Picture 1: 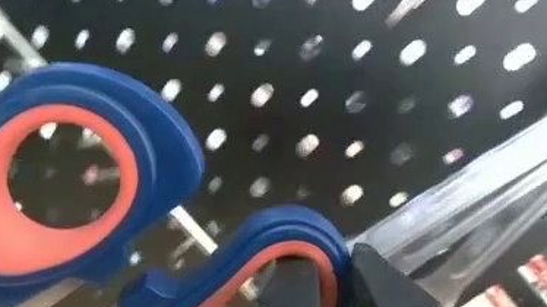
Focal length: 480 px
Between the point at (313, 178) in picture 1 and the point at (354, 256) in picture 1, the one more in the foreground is the point at (354, 256) in picture 1.
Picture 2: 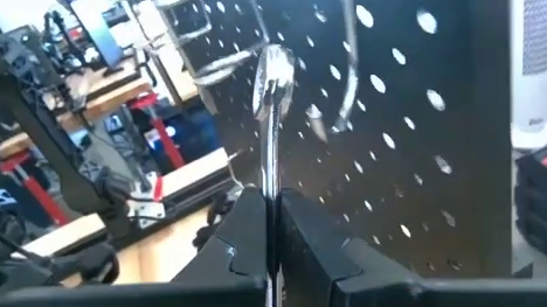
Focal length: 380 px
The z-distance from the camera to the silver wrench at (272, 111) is 0.106 metres.
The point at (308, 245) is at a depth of 0.073 metres.
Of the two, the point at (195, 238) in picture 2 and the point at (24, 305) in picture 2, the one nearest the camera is the point at (24, 305) in picture 2.
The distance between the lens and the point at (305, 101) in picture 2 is 0.196 metres.
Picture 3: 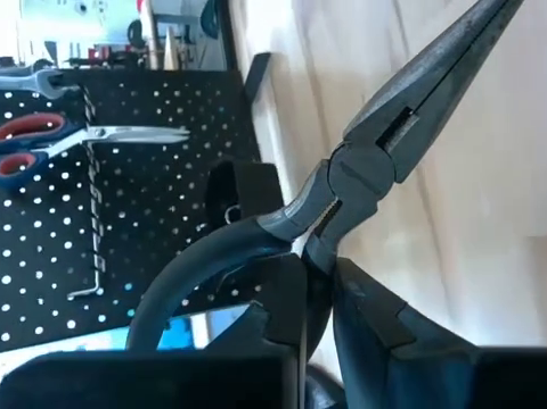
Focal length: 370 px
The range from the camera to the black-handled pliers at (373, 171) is 0.090 metres.
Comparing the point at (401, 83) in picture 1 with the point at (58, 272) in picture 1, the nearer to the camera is the point at (58, 272) in picture 1.
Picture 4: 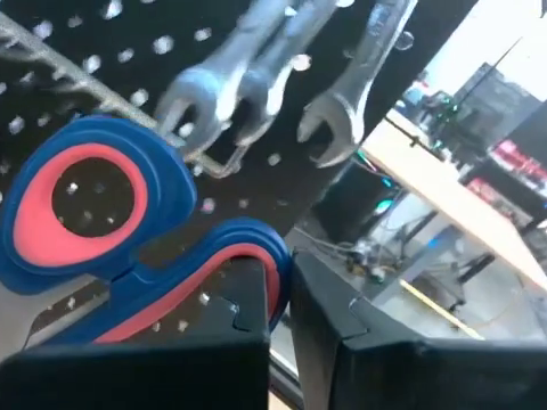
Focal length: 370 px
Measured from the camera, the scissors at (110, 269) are 0.101 metres away.
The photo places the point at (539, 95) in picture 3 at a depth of 0.157 metres.
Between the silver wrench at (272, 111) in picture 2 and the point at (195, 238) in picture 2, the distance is 0.579 metres.
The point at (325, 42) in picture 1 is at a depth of 0.176 metres.
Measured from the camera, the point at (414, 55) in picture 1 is 0.170 metres away.
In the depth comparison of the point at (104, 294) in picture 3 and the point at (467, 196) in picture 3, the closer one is the point at (467, 196) in picture 3.
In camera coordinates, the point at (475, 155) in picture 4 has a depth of 2.438 metres.
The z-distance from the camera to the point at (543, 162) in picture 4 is 2.351 metres.
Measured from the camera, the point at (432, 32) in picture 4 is 0.135 metres away.
